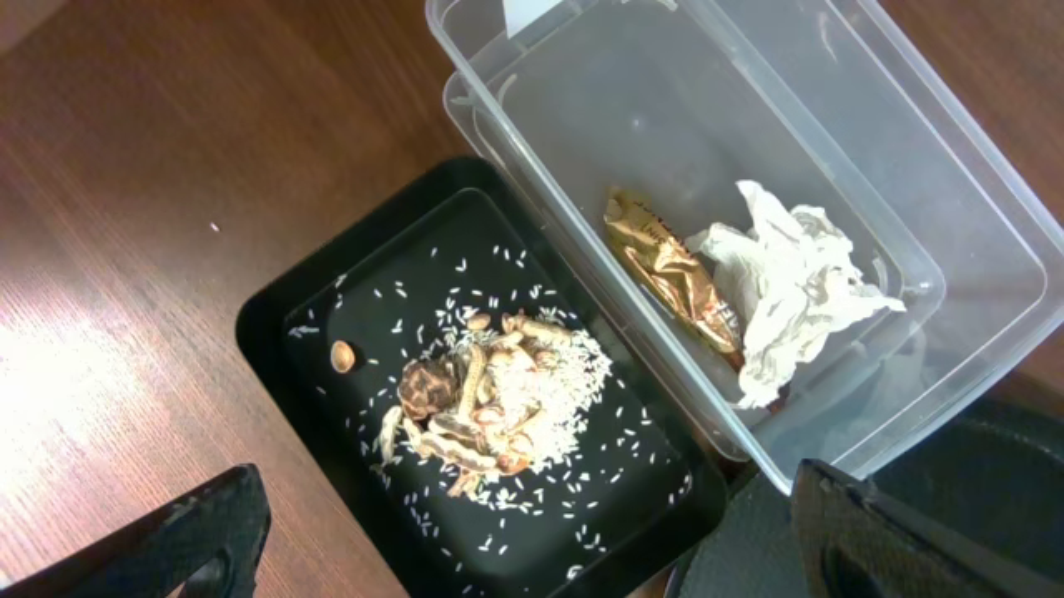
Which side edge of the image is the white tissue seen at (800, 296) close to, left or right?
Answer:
right
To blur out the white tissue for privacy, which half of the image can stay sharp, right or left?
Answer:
left
